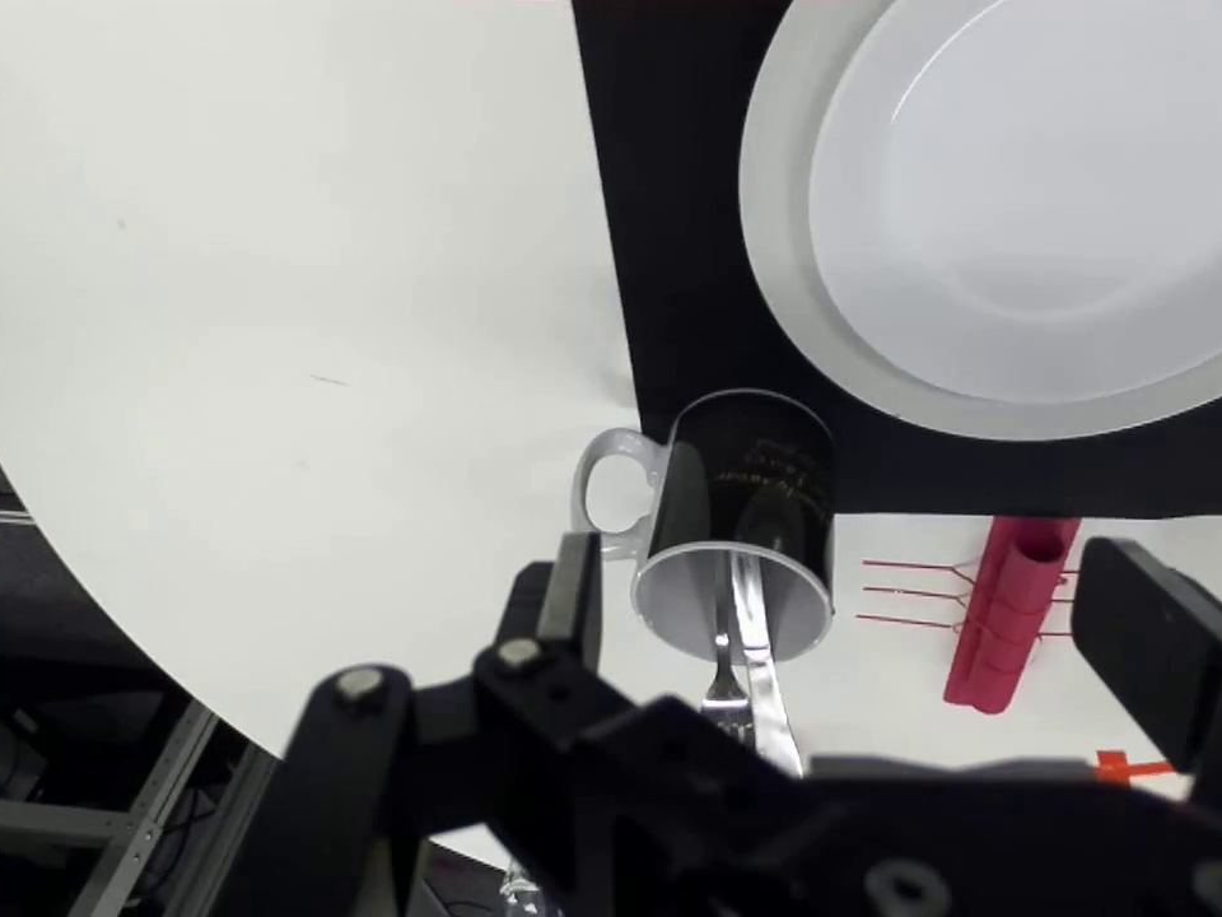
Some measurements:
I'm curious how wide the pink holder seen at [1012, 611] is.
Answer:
I'd say 44 mm.
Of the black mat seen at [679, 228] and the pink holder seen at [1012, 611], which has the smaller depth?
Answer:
the black mat
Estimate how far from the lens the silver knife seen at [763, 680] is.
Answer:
Depth: 398 mm.
